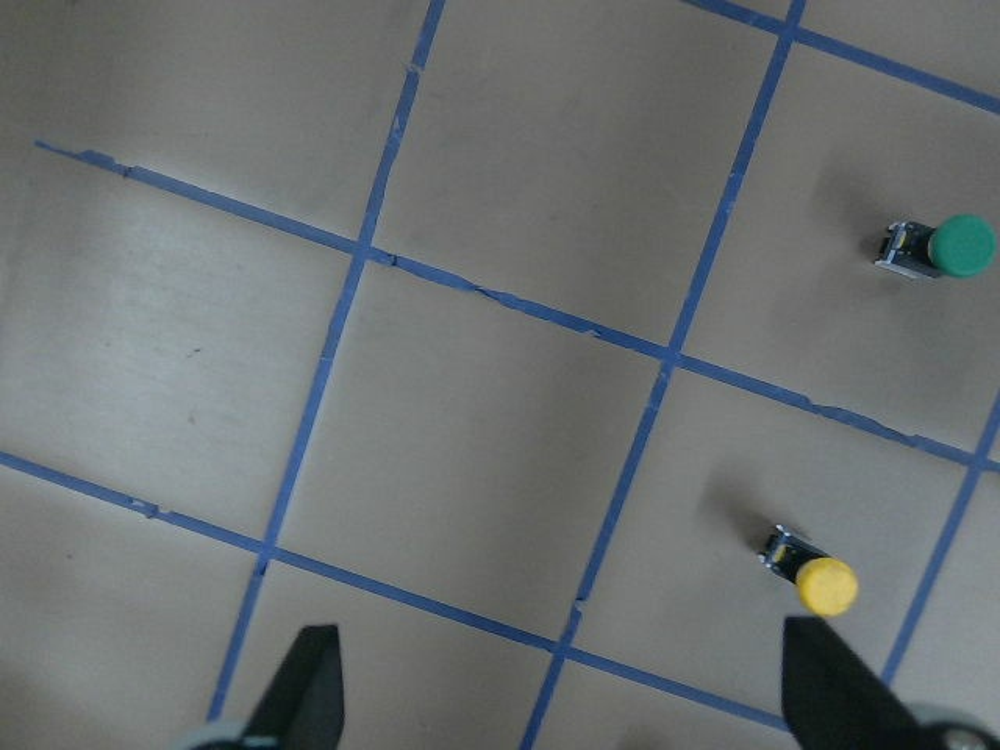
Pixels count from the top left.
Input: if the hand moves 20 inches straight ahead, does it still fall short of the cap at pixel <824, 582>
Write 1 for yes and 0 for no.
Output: 0
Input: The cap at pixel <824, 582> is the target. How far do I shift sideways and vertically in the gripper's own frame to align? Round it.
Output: 19 centimetres to the right; 11 centimetres down
